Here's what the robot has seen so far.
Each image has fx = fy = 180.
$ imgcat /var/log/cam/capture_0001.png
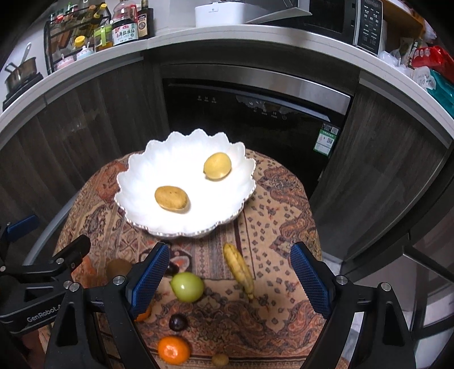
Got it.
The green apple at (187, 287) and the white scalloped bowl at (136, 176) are 0.26 m apart.
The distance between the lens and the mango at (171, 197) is 0.31 m.
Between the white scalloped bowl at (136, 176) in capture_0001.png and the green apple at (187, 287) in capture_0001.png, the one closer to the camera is the green apple.
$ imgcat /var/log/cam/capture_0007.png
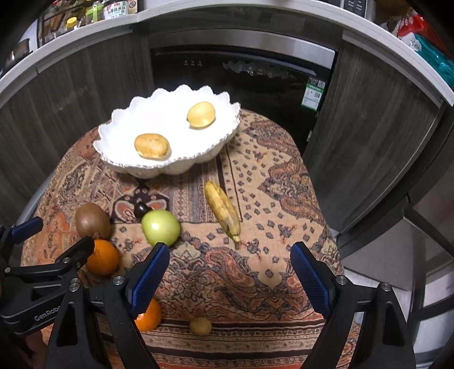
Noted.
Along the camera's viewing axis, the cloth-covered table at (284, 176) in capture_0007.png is 0.29 m out.
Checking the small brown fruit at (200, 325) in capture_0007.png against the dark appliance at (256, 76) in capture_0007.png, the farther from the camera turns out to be the dark appliance.
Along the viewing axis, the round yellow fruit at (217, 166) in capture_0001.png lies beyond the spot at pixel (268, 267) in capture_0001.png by 0.09 m.
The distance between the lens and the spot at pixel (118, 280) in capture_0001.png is 0.07 m.
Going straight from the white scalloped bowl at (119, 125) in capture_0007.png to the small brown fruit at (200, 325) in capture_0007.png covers 0.39 m.
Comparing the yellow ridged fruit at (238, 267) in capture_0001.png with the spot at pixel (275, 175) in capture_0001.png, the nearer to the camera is the yellow ridged fruit at (238, 267) in capture_0001.png.
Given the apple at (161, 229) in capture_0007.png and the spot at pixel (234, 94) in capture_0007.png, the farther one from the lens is the spot at pixel (234, 94) in capture_0007.png.
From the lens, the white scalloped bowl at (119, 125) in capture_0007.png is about 0.31 m away.
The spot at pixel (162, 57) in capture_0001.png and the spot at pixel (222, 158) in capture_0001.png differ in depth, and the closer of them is the spot at pixel (222, 158) in capture_0001.png.
